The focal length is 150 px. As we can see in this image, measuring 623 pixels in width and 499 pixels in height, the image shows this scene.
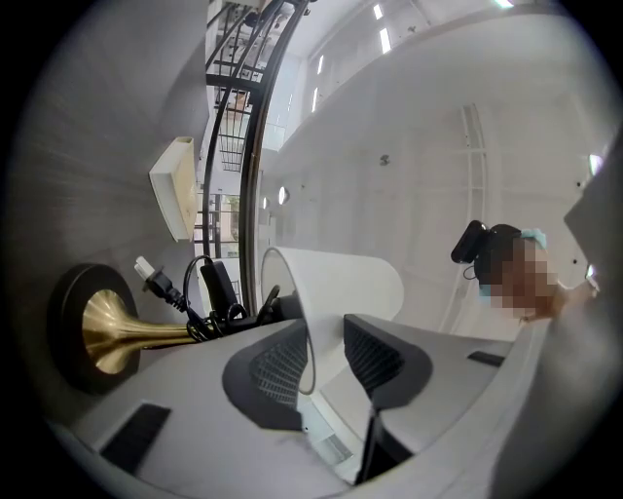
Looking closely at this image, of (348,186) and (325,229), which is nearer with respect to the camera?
(348,186)

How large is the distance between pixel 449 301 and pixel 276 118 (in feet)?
23.137

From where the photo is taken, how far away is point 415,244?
2.277m

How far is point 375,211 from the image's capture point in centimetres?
293.2

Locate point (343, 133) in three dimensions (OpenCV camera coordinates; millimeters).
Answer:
(588, -2629, 2863)

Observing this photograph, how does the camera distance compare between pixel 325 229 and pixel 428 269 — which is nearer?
pixel 428 269

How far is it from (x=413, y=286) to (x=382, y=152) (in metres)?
2.710

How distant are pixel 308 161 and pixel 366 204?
2.484 m

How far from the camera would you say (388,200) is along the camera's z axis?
104.01 inches

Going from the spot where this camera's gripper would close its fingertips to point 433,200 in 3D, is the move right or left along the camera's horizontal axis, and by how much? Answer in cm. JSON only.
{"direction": "right", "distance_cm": 186.3}

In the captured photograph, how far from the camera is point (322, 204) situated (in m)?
4.256

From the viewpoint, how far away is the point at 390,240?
2680mm

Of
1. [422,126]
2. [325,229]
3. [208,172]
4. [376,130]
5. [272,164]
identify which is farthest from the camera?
[272,164]

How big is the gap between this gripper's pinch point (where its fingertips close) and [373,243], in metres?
3.154

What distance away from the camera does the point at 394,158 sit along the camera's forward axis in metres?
2.403

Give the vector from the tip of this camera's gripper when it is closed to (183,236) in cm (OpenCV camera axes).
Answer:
(-33.9, -7.9, 17.8)

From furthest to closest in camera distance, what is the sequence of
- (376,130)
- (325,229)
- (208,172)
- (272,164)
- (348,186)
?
1. (272,164)
2. (325,229)
3. (348,186)
4. (376,130)
5. (208,172)

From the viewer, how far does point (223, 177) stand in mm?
5375

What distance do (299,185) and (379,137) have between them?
3.055m

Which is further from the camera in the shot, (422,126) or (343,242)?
(343,242)

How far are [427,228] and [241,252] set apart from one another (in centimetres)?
261.2

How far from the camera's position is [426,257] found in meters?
2.105

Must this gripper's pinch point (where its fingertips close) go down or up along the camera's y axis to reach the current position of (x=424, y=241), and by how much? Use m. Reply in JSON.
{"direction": "up", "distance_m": 0.146}

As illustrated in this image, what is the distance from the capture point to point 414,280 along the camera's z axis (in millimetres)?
2295

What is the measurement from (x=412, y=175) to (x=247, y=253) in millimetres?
2842

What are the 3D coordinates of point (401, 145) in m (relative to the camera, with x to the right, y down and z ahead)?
(1.593, -1.923, 2.235)

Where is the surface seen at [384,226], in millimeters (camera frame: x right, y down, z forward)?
(1335, -407, 2787)
